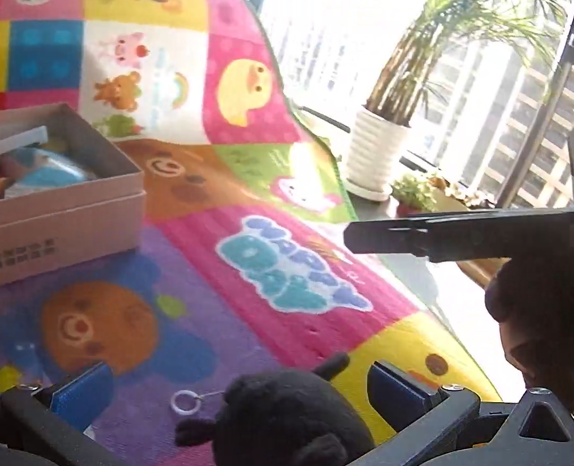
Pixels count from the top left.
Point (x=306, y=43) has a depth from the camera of 7.8 feet.
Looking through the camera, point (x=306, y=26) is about 7.7 feet away.
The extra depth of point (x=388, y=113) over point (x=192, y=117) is 3.8 feet.
